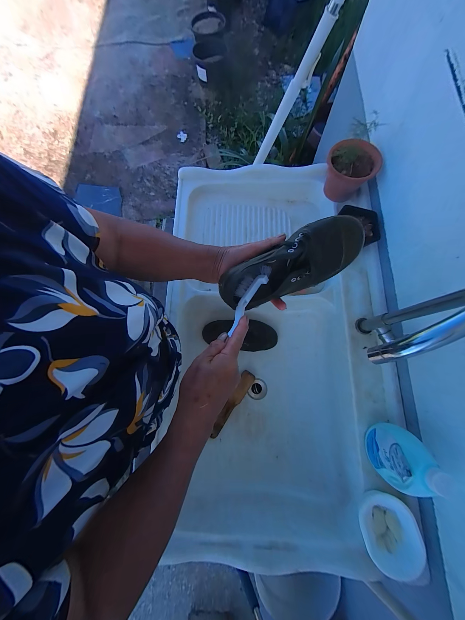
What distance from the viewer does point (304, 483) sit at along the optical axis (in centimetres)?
57.1

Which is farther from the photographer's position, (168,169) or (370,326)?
(168,169)

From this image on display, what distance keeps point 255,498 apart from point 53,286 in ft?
2.18

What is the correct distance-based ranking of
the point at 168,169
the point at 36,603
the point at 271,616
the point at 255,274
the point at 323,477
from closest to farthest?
1. the point at 36,603
2. the point at 255,274
3. the point at 323,477
4. the point at 271,616
5. the point at 168,169

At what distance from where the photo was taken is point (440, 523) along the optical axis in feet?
1.25

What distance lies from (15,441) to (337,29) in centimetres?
269.8

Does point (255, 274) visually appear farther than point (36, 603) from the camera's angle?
Yes

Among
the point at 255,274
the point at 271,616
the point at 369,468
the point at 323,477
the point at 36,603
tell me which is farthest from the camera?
the point at 271,616

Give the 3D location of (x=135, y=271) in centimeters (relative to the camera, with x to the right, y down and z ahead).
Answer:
(-16.5, -6.6, 35.3)

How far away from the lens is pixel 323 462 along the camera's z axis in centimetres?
58.7

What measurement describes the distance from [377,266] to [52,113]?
2855 millimetres

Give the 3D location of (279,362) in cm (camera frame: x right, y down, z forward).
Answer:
(16.1, 17.7, 71.0)

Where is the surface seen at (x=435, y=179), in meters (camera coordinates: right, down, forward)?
(0.401, -0.257, 0.412)

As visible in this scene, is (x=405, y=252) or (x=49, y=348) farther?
(x=405, y=252)

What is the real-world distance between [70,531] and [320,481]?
606 millimetres

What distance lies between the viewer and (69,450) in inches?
7.26

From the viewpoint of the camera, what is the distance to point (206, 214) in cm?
71.4

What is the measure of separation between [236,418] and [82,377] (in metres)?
0.59

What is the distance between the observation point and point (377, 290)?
1.804 ft

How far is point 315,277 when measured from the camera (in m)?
0.34

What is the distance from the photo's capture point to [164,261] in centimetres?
35.0

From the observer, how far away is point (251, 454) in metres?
0.63

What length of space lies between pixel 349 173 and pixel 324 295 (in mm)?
323
